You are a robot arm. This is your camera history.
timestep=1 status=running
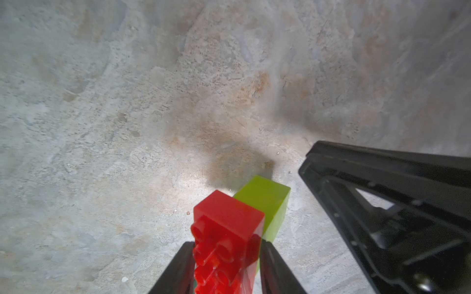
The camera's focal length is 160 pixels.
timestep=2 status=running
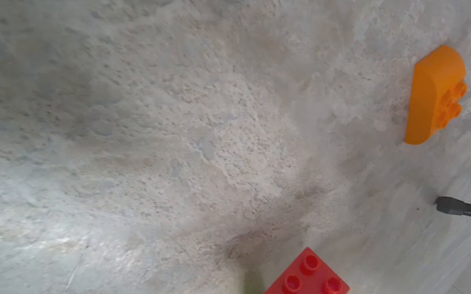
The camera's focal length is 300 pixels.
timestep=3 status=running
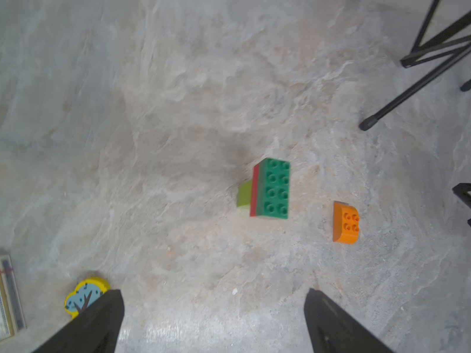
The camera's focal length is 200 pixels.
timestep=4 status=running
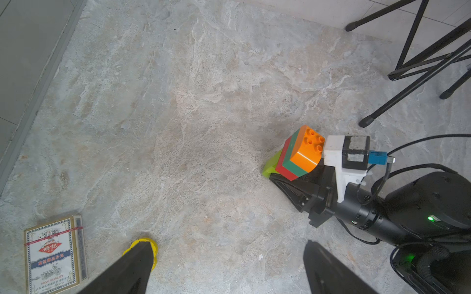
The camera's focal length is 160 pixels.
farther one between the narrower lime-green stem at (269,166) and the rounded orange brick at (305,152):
the narrower lime-green stem
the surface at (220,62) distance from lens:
361 mm
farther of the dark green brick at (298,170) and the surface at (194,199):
the surface at (194,199)
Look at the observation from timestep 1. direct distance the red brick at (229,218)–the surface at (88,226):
152 mm
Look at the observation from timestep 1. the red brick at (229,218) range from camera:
80 mm
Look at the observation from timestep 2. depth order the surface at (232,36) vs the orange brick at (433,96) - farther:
the orange brick at (433,96)
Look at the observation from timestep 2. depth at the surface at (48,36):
94 mm
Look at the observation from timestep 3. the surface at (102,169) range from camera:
254 mm
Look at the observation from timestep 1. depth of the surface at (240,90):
113 mm
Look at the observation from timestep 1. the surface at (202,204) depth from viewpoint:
87 mm
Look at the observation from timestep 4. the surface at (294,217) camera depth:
302 mm
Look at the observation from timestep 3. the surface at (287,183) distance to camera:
225 mm
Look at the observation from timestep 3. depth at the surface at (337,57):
416 mm
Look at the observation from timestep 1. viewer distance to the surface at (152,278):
185 mm
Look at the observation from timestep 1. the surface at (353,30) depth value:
104 mm
